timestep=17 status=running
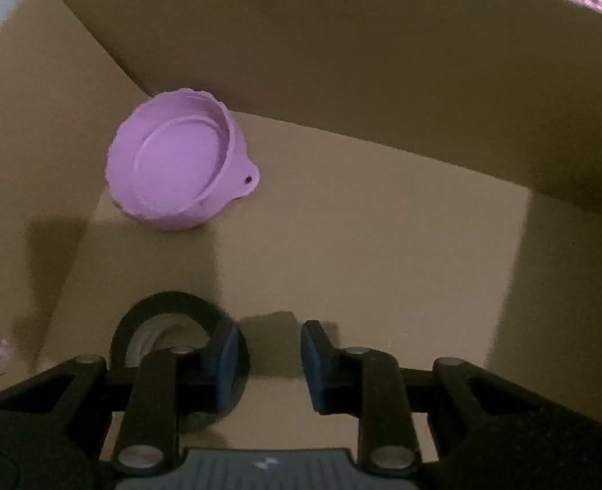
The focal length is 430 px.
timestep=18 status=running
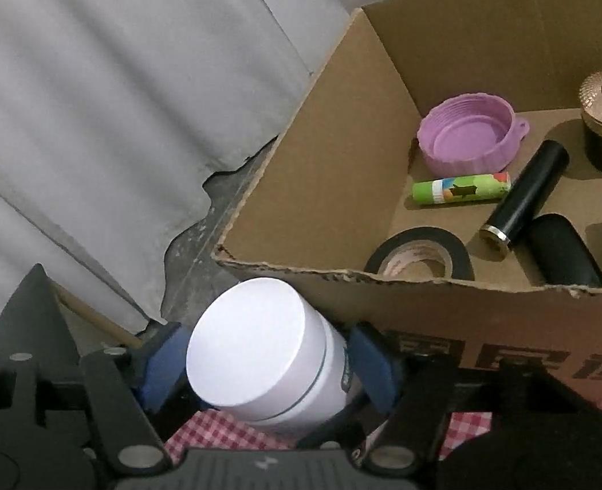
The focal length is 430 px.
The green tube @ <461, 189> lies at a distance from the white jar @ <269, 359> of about 0.210 m.
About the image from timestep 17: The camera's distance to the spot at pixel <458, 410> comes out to 0.074 m.
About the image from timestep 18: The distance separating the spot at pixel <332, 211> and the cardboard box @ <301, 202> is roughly 0.026 m.
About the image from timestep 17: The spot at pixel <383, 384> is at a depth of 0.082 m.
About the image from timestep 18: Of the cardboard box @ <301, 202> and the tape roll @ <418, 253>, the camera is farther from the tape roll.
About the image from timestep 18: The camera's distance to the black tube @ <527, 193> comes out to 0.231 m.
